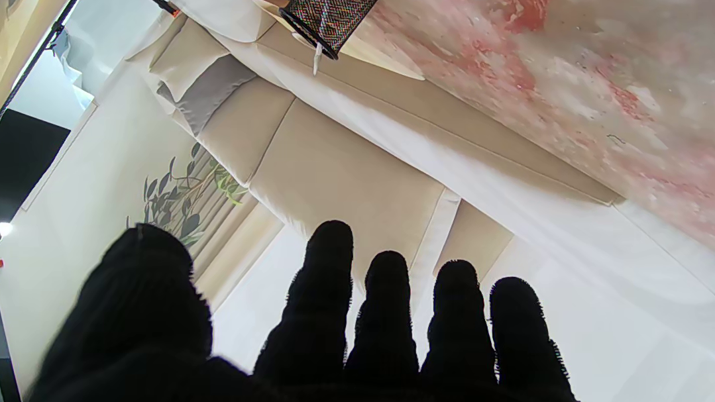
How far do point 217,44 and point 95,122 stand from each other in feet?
1.429

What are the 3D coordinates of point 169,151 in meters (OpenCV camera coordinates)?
(-0.441, -0.116, 0.854)

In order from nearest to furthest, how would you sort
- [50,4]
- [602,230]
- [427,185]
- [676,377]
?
[676,377] → [602,230] → [427,185] → [50,4]

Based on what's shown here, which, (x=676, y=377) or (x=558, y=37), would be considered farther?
(x=676, y=377)

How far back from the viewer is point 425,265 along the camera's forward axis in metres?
0.553

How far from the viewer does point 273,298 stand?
0.650 m

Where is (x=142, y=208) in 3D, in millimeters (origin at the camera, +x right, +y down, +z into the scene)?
(-494, 16, 838)

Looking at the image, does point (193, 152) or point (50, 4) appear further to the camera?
point (50, 4)

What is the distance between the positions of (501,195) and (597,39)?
313mm

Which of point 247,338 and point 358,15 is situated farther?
point 247,338

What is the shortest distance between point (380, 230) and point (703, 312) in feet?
1.376

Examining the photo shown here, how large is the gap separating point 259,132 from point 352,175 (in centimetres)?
24.4

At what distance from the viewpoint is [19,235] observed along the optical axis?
1.033 meters

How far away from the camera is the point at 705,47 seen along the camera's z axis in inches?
7.28

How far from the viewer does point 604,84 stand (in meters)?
0.282

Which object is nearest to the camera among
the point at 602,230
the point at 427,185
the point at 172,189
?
the point at 602,230

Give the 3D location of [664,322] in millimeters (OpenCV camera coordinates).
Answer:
(371, 148, 430)

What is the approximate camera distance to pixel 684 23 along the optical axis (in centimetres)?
18.2

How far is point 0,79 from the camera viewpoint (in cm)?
171.0

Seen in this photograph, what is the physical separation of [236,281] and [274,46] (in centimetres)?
52.6

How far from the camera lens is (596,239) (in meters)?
0.478

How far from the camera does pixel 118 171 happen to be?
0.914 m

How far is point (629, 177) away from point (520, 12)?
0.844ft
